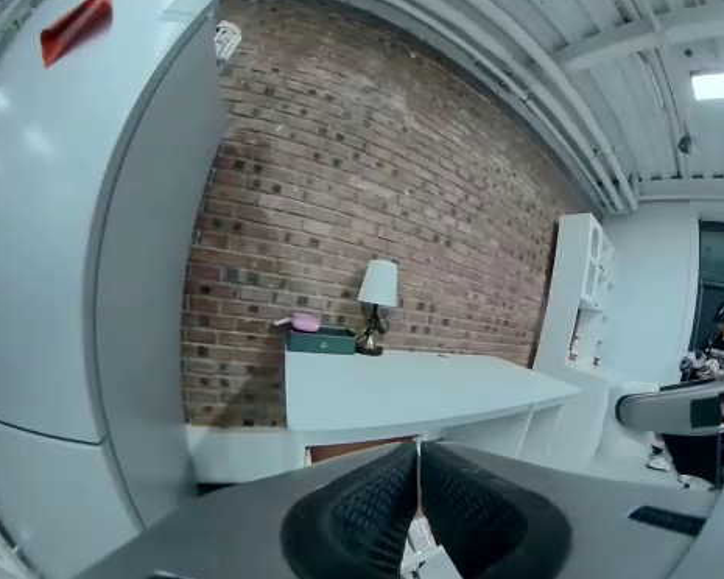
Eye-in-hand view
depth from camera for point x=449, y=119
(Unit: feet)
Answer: 4.1
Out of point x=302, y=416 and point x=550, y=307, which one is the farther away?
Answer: point x=550, y=307
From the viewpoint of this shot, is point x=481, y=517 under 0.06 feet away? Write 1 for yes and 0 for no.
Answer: 0
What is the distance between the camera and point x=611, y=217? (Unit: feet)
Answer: 6.8
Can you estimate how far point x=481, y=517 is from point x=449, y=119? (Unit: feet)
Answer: 5.6
